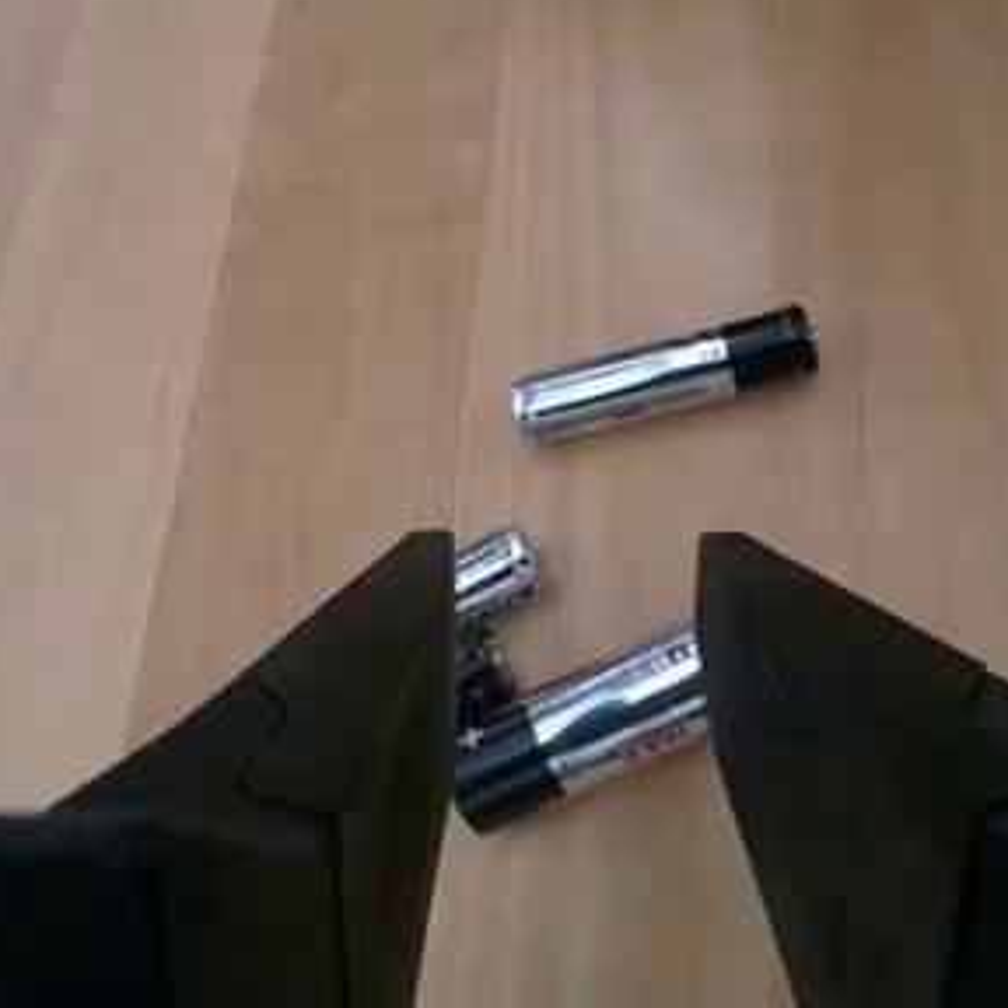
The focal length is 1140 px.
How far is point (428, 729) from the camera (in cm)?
8.3
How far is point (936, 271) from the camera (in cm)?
16.1
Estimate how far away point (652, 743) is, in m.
0.14
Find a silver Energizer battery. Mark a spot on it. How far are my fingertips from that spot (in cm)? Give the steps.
Where the fingertips would meet: at (598, 589), depth ≈ 11.0 cm
Silver Energizer battery: at (596, 726), depth ≈ 14.1 cm
Forward = object depth − fingertip depth = 14.1 − 11.0 = 3.1 cm
Right of the fingertips ≈ 0.3 cm
Down from the fingertips ≈ 2.3 cm
Distance = √(forward² + right² + down²) = √(3.1² + 0.3² + 2.3²) = 3.9 cm
